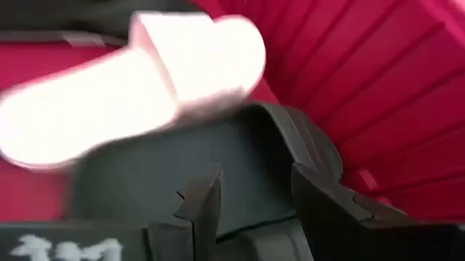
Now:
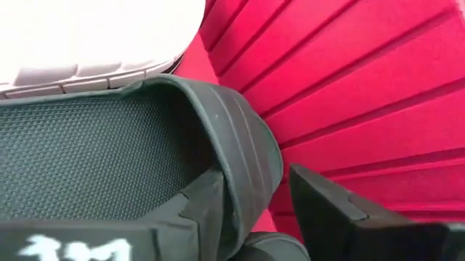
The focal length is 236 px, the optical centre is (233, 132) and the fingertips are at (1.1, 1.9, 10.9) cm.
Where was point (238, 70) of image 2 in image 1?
[295, 91]
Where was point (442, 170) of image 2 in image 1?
out of view
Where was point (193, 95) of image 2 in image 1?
[272, 113]
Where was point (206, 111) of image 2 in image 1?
[280, 123]
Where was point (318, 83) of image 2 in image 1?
[360, 87]
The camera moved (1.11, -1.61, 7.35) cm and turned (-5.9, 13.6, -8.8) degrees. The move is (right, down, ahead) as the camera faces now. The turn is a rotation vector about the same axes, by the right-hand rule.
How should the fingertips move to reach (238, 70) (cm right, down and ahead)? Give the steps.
Same point in image 1: (295, 91)
Lens distortion: small
Corrected for the turn = (295, 91) rotated by (5.9, -13.6, 8.8) degrees = (246, 73)
Shift in x = 246 - 238 = 8 px, too small to triangulate
Depth by eye ≈ 23.2 cm
Right of the camera = (x - centre x) × depth / focal length = (238 - 233) × 23.2 / 236 = 0.5 cm
Down from the camera = (y - centre y) × depth / focal length = (70 - 132) × 23.2 / 236 = -6.1 cm
From the fingertips = (right, down, depth) - fingertips = (0.5, -6.1, 23.2) - (1.1, 1.9, 10.9) = (-0.6, -8.0, 12.3) cm
If I closed now, would that point be between the fingertips? no
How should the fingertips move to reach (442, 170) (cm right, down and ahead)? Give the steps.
Same point in image 1: out of view, so can't triangulate
Depth by eye ≈ 12.6 cm
Right of the camera ≈ 11.3 cm
Down from the camera ≈ 2.1 cm
From the fingertips = (right, down, depth) - fingertips = (11.3, 2.1, 12.6) - (1.1, 1.9, 10.9) = (10.2, 0.2, 1.7) cm
If I closed now, would that point be between the fingertips? no
